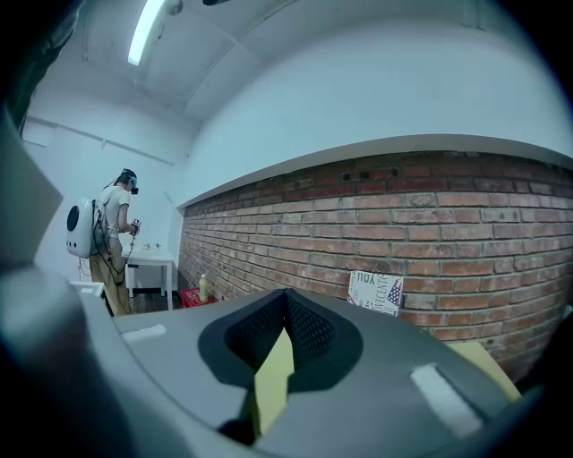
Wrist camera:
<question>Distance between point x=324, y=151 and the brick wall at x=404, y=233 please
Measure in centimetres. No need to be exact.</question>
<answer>Estimated: 40 cm.</answer>
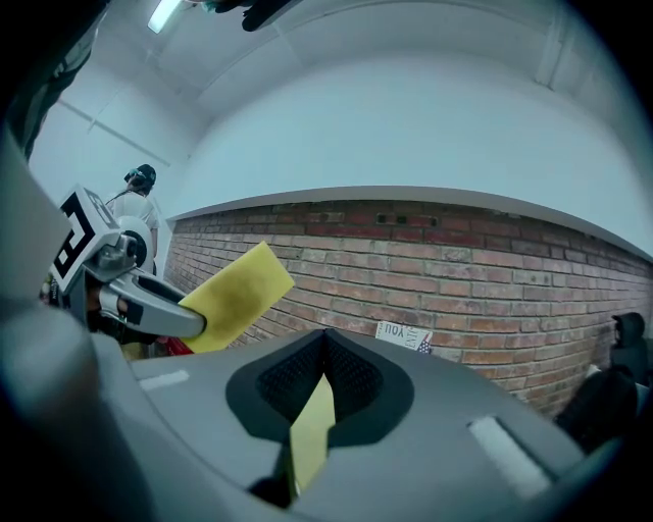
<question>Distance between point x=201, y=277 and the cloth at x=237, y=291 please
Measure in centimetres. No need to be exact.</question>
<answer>Estimated: 112 cm.</answer>
